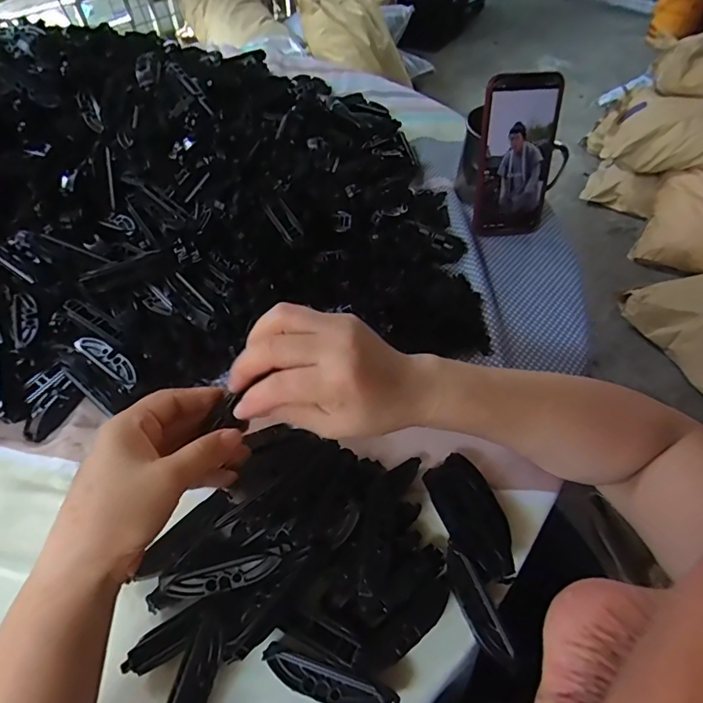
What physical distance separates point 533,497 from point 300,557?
0.181 m

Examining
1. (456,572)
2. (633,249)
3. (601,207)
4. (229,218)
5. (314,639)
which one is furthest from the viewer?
(601,207)

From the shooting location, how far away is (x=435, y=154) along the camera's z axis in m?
0.662

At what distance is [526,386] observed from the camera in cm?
33.4

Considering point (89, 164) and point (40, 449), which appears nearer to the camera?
point (40, 449)

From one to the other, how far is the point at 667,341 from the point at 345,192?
1.392 meters

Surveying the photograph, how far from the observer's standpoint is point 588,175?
7.172 feet

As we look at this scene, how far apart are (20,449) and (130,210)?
0.233 m

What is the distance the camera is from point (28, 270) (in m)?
0.433

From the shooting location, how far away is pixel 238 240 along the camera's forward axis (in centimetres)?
44.5

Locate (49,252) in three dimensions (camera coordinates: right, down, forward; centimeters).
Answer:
(-26.9, -8.8, 42.5)

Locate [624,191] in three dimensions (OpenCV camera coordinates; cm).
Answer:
(112.7, -66.0, 197.3)

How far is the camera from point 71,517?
226 mm

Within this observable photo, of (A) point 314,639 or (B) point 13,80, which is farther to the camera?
(B) point 13,80

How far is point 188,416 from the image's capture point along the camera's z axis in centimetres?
29.5

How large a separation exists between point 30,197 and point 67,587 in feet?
1.242

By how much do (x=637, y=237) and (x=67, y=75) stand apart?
1.907 meters

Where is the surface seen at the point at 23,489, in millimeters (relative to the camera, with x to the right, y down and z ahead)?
(-245, 103, 357)

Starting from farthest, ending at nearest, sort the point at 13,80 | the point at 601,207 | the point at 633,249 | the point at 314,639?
the point at 601,207
the point at 633,249
the point at 13,80
the point at 314,639

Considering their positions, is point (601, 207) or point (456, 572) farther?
point (601, 207)

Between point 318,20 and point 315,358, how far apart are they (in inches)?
91.64

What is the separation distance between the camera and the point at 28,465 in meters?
0.367

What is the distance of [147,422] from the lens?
269 mm
